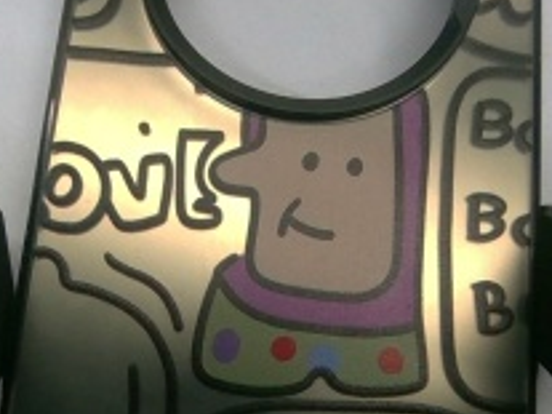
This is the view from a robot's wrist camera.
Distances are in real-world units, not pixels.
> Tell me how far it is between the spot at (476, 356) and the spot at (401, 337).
1.1 cm
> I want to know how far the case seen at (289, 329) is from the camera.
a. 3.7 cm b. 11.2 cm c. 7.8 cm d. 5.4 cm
c. 7.8 cm
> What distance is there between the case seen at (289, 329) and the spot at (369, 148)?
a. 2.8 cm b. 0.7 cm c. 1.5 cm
a. 2.8 cm
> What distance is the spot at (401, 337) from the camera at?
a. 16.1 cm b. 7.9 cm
b. 7.9 cm
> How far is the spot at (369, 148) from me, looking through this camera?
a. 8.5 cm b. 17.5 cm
a. 8.5 cm
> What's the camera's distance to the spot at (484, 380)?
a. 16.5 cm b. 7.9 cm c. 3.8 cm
b. 7.9 cm
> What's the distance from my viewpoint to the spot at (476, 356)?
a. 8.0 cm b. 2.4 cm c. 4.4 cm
a. 8.0 cm
